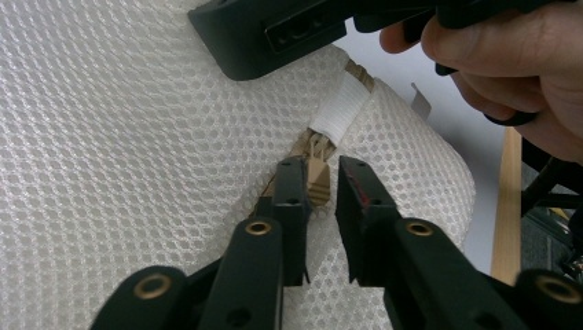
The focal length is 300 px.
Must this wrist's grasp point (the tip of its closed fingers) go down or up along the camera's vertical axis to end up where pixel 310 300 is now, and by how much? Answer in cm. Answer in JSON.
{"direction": "down", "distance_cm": 4.1}

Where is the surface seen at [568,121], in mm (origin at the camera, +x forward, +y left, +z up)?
(108, -101, 16)

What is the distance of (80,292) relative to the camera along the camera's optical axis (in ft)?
0.310

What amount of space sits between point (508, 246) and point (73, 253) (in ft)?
0.732

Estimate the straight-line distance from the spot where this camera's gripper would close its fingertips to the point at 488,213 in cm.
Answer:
13.3

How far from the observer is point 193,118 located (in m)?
0.102

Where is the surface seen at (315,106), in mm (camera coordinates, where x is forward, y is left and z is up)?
(112, -9, 22)

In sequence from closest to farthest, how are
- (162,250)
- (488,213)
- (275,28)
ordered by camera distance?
(275,28), (162,250), (488,213)

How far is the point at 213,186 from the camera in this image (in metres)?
0.109

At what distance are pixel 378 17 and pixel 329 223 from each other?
0.064m

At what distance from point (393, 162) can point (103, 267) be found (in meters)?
0.108

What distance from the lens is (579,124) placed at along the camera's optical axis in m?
0.107

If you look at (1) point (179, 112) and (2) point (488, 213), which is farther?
(2) point (488, 213)

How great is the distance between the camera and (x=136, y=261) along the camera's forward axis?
0.100 m

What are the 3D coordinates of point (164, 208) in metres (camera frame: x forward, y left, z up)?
(0.106, 0.046, -0.015)

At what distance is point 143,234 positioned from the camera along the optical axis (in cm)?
10.4

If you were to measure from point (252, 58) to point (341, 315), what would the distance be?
0.303ft

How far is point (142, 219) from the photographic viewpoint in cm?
10.5

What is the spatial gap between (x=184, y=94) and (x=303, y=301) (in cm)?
8.3

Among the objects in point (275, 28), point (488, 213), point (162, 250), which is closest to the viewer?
point (275, 28)

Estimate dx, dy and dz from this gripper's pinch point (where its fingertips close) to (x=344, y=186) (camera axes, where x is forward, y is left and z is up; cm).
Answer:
(-2.9, -0.5, 0.2)

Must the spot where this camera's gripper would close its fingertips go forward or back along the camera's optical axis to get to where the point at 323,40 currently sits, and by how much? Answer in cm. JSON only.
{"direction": "back", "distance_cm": 3.0}

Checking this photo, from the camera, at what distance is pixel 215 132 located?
0.104 meters

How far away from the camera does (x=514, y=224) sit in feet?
0.635

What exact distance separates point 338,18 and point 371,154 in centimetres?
5.0

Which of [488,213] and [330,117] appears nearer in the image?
[330,117]
